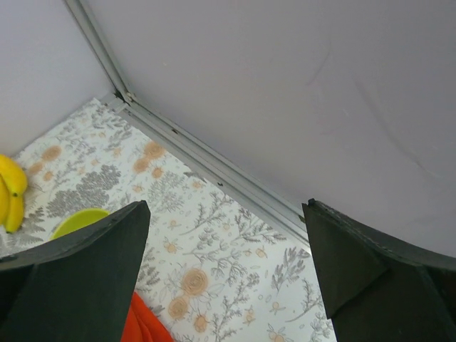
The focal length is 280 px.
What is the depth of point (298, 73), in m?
0.274
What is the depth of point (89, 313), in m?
0.090
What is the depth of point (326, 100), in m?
0.274
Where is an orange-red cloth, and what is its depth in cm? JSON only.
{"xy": [143, 327], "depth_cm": 34.6}
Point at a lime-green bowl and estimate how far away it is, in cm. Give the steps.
Location: (84, 217)
Edge pixels: (55, 230), (103, 209)
Size in pixels = √((103 - 55)² + (230 - 209)²) = 52 px
Actual size ≈ 7.5 cm
Distance from the camera = focal length × actual size / size in pixels = 280 × 7.5 / 52 = 40.4 cm
